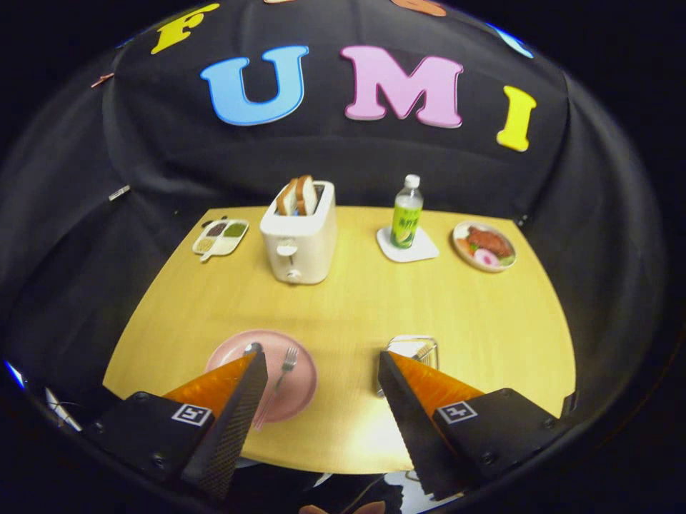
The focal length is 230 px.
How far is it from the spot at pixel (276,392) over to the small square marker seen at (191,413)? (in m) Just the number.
0.324
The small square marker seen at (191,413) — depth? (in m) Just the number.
0.054
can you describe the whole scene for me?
a wrist or hand-held gripper is over a light wooden table set with a toaster holding bread, a bottle, a pink plate with cutlery, a plate of food and a few other items. behind the table is a black cloth with big colorful letters on it, and the gripper's two dark fingers with orange parts reach in from the bottom.
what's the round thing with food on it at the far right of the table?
a plate of food
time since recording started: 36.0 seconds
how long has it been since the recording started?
it's been 36.0 seconds since the recording started.
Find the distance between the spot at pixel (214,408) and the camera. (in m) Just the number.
0.068
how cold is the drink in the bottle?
i can't tell the drink's temperature from a photo.
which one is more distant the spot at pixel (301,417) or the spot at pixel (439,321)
spot at pixel (439,321)
